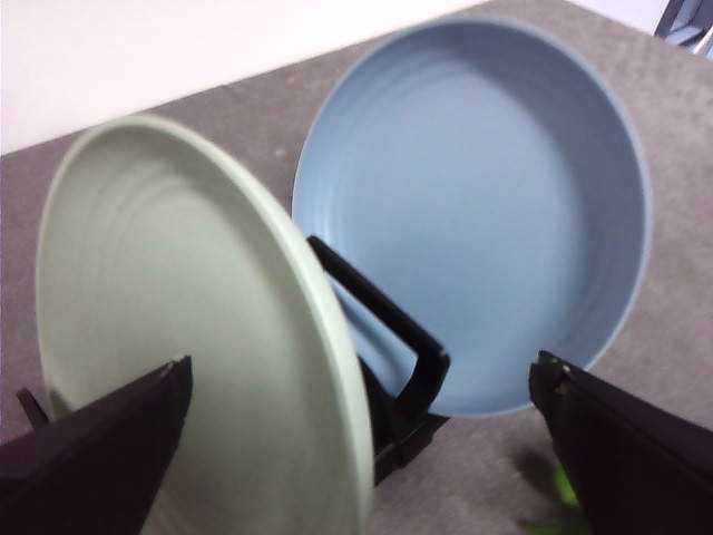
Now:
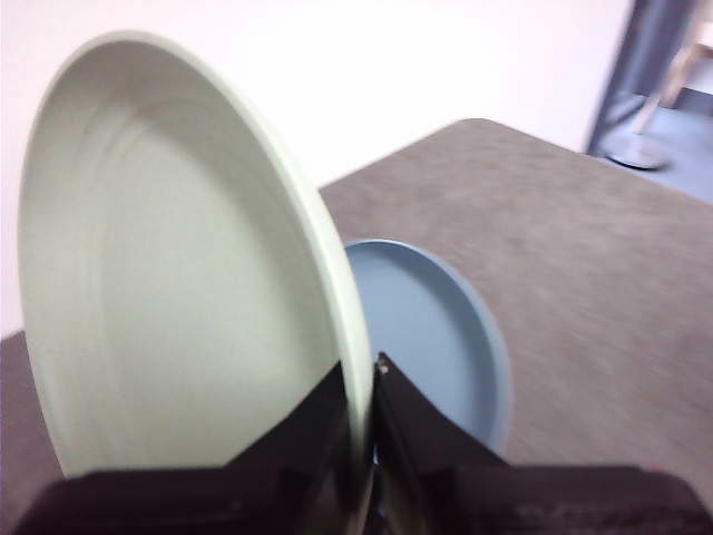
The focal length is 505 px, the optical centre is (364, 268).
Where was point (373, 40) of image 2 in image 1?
out of view
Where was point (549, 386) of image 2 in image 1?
hidden
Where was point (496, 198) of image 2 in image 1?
hidden
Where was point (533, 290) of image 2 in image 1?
hidden
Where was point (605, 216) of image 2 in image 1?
[693, 105]
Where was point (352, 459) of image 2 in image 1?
on the gripper
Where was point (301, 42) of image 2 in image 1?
out of view
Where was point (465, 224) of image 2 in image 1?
hidden
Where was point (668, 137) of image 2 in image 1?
out of view
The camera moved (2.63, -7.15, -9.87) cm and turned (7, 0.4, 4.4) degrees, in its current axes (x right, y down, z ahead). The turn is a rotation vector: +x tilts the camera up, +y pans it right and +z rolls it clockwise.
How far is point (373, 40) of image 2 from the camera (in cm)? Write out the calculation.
Match in image 1: out of view, so can't triangulate
Estimated depth ≈ 69.3 cm
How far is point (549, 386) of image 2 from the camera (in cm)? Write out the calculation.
Match in image 1: hidden, so can't triangulate
Estimated depth ≈ 48.6 cm
